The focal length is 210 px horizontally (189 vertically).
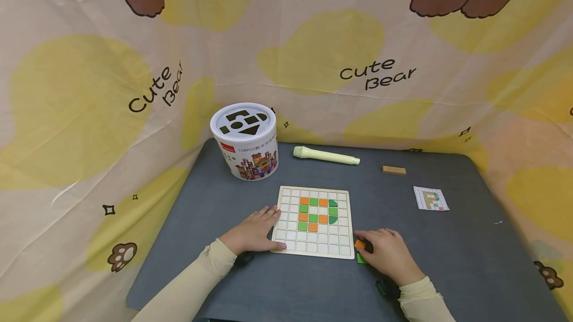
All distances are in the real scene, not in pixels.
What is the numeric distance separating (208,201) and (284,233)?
0.262 metres

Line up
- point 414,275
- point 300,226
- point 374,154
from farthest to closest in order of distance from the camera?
point 374,154 > point 300,226 > point 414,275

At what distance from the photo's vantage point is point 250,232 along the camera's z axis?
0.515m

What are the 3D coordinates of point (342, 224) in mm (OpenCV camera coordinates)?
(153, 207, 612)

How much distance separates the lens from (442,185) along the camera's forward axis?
70.1 cm

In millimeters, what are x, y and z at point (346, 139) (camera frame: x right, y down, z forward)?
(198, -83, 736)

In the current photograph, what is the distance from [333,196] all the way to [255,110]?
0.383m

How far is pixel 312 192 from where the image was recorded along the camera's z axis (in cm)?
68.6

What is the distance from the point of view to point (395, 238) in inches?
20.42

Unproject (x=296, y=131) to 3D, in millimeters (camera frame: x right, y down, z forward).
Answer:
(25, -115, 743)

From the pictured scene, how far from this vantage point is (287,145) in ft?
2.629

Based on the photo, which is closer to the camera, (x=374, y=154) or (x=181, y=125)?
(x=181, y=125)

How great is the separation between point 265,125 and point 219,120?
0.434 feet

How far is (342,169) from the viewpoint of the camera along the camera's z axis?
0.747m

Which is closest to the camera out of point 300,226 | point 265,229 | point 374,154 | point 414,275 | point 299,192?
point 414,275

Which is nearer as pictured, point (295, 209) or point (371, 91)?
point (371, 91)

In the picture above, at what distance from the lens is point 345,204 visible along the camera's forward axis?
0.654 meters

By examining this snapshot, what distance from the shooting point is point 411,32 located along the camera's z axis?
0.461m

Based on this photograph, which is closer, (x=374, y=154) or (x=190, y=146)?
(x=190, y=146)

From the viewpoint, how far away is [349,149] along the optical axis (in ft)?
2.590

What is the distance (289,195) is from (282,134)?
241mm

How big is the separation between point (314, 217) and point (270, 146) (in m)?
0.269

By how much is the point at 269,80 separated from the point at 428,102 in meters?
0.455
